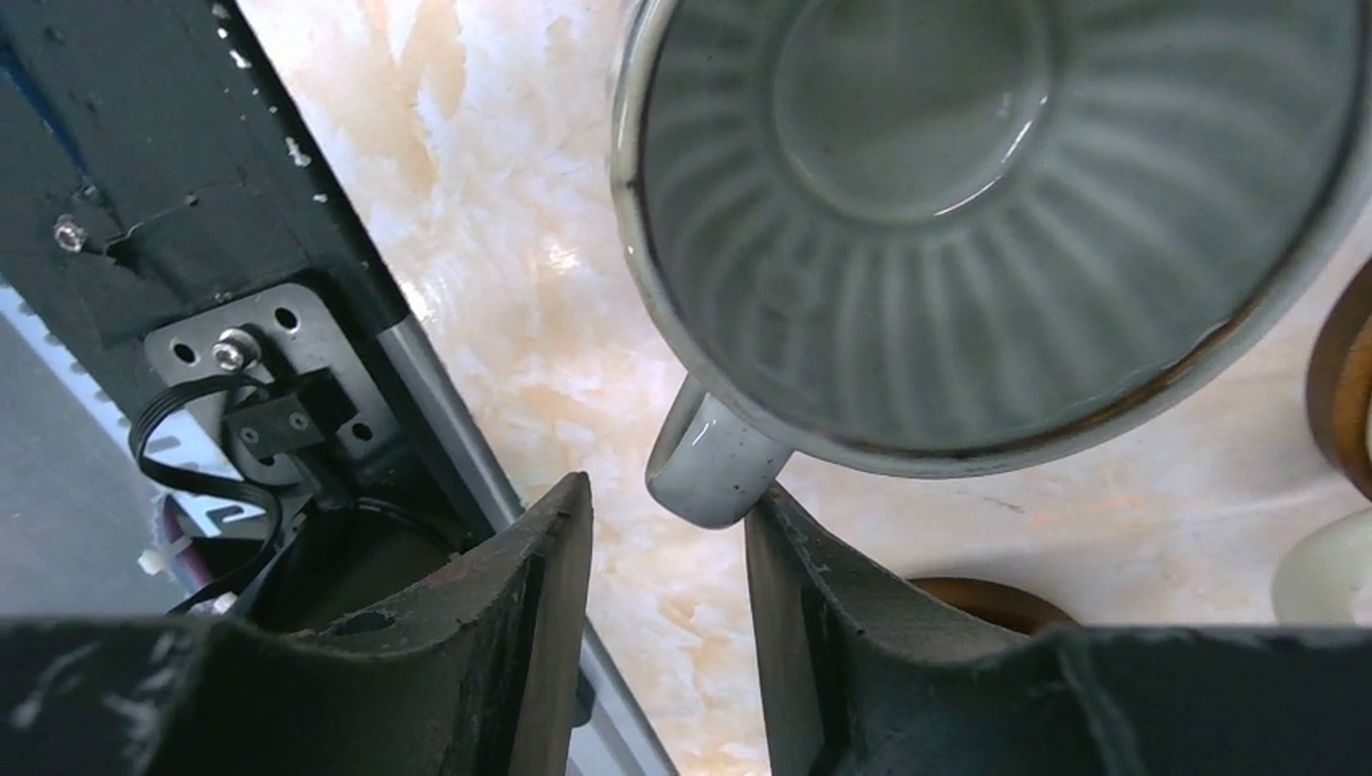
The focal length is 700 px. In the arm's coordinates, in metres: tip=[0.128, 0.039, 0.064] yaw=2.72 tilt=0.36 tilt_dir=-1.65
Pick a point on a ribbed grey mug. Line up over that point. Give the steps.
Ribbed grey mug: at (984, 209)
Spot straight below the gripper: (696, 366)
Gap right in the image ≈ 0.063 m
Gap up in the image ≈ 0.053 m
Image right, in the arm's axes = (cos(yaw), sin(yaw)) = (cos(2.72), sin(2.72)) = (-0.912, 0.409)
Image up, in the arm's axes = (-sin(yaw), cos(yaw)) = (-0.409, -0.912)
Move = gap right × image right + gap up × image up = 0.063 × (-0.912, 0.409) + 0.053 × (-0.409, -0.912) = (-0.079, -0.023) m
New position = tip + move = (0.128, 0.039) + (-0.079, -0.023) = (0.049, 0.016) m
Length of the move = √((-0.079)² + (-0.023)²) = 0.082 m
Already lined up (within 0.02 m)? 0.082 ≥ 0.02, so no
